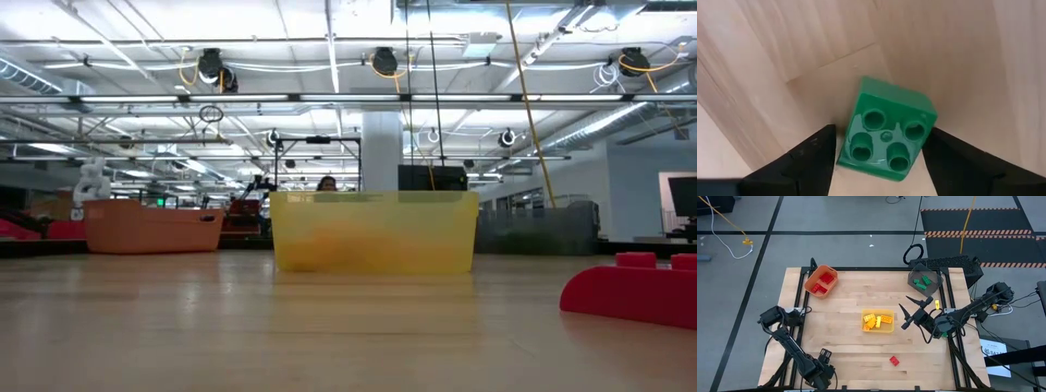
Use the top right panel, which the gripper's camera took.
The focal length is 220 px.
1. how far is the green block at pixel <887, 131> off the gripper centerline, left or right in centimetres?
Right by 0.2 cm.
2. Guess how far the green block at pixel <887, 131> is from the lens.
Options: 19.0 cm | 8.9 cm | 40.8 cm | 4.1 cm
8.9 cm
3. Figure out if the end effector must move up or down in its own image frame to point at the green block at pixel <887, 131>.
Options: up | down
up
